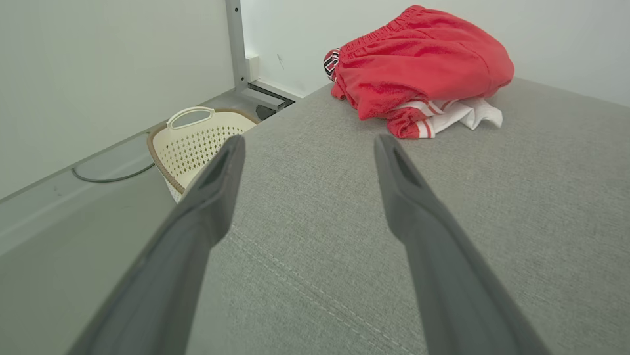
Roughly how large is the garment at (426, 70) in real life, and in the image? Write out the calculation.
Physical span ≈ 21.0 cm
Opposite edges: (333, 88), (508, 56)
Span in pixels = √((508 - 333)² + (88 - 56)²) = 178 px
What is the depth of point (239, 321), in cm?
21.4
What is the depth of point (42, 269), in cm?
53.5
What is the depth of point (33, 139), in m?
0.62
